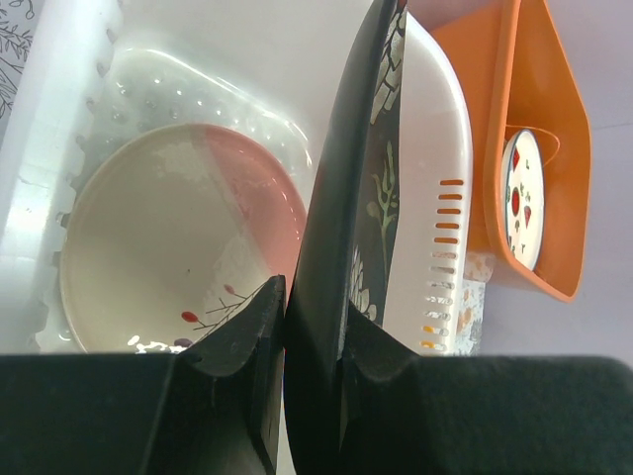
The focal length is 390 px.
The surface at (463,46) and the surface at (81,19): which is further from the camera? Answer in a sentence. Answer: Given the surface at (463,46) and the surface at (81,19), the farther one from the lens is the surface at (463,46).
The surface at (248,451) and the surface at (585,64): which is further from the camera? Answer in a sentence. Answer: Given the surface at (248,451) and the surface at (585,64), the farther one from the lens is the surface at (585,64).
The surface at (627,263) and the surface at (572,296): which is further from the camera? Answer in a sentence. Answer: Given the surface at (627,263) and the surface at (572,296), the farther one from the lens is the surface at (627,263).
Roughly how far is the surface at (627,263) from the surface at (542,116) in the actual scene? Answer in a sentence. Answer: The estimated distance from the surface at (542,116) to the surface at (627,263) is 29.7 cm.
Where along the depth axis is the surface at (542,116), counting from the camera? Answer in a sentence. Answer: In camera coordinates, the surface at (542,116) has a depth of 56.2 cm.
